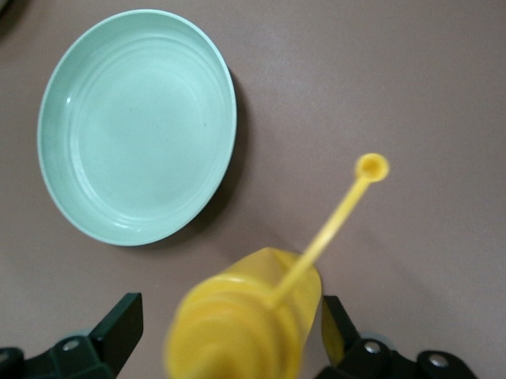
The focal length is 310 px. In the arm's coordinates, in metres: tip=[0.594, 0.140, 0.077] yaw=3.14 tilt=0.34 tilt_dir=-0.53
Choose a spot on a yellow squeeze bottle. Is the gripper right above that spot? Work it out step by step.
Yellow squeeze bottle: pixel (241, 325)
Going straight down, the gripper lands at: (234, 302)
Gap right in the image ~ 0.020 m
Gap up in the image ~ 0.007 m, after correcting for the viewing angle (in raw pixels, the point is below the landing spot)
Image right, in the arm's axes = (cos(yaw), sin(yaw)) = (cos(3.14), sin(3.14)) = (-1.000, 0.002)
Image up, in the arm's axes = (-sin(yaw), cos(yaw)) = (-0.002, -1.000)
Move = gap right * image right + gap up * image up = 0.020 * (-1.000, 0.002) + 0.007 * (-0.002, -1.000) = (-0.020, -0.007) m
Target = tip + move = (0.594, 0.140) + (-0.020, -0.007) = (0.574, 0.133) m
Distance to move = sqrt((-0.020)**2 + (-0.007)**2) = 0.021 m
Lined up (within 0.02 m)? 0.021 >= 0.02, so no
